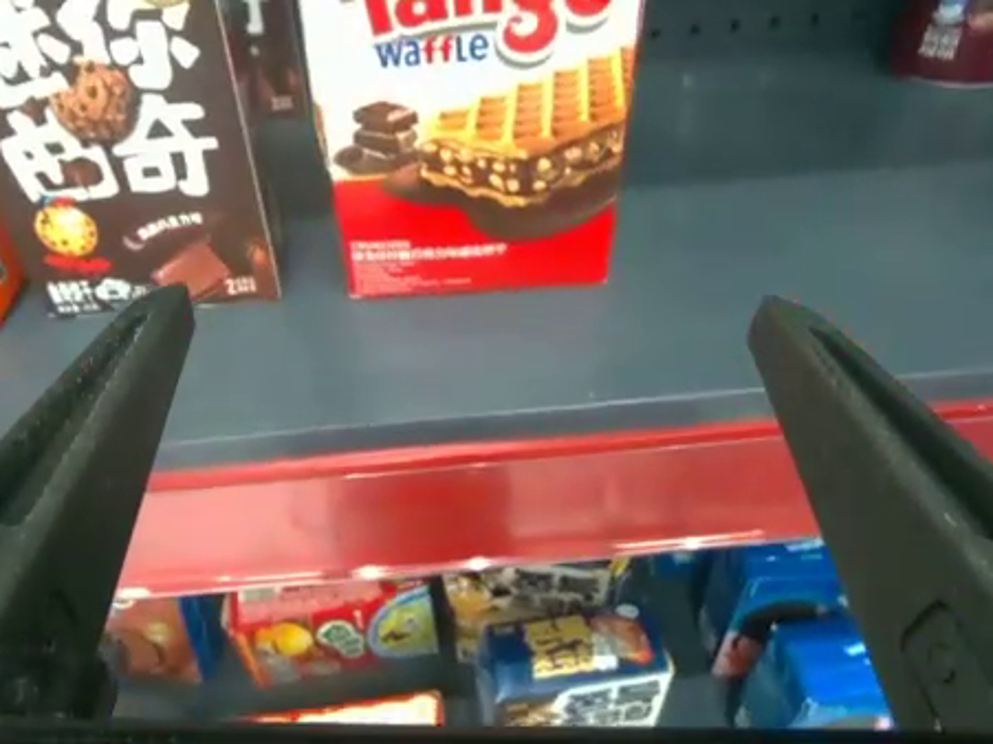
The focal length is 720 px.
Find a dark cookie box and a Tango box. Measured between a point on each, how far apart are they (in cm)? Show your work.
Dark cookie box: at (86, 130), depth ≈ 22.7 cm
Tango box: at (478, 104), depth ≈ 22.4 cm
Offset in the image plane ≈ 12.4 cm
Depth offset = 22.7 - 22.4 = 0.3 cm
Straight-line distance = √(offset in the image plane² + depth offset²) = √(12.4² + 0.3²) = 12.4 cm
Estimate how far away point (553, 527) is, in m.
0.223
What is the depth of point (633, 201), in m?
0.315
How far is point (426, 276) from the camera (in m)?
0.265
